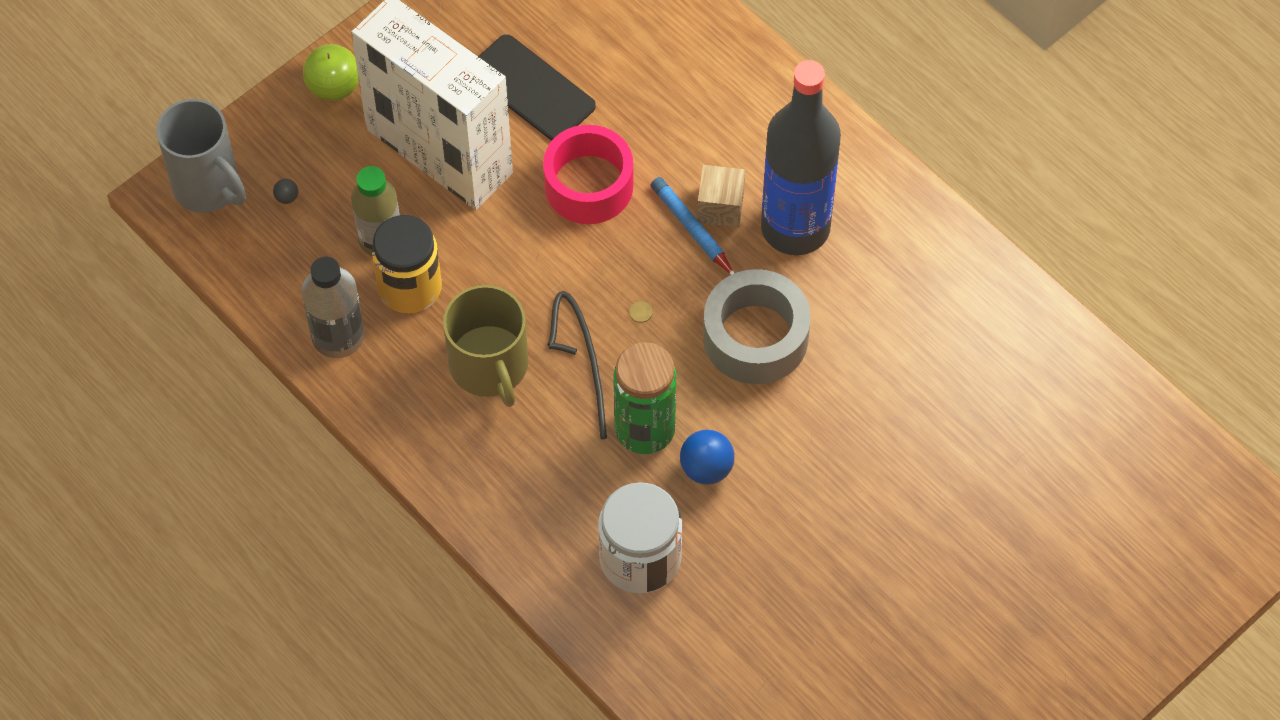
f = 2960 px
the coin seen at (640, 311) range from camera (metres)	3.16
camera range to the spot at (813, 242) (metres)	3.18
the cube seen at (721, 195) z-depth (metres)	3.18
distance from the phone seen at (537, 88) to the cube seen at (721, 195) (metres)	0.26
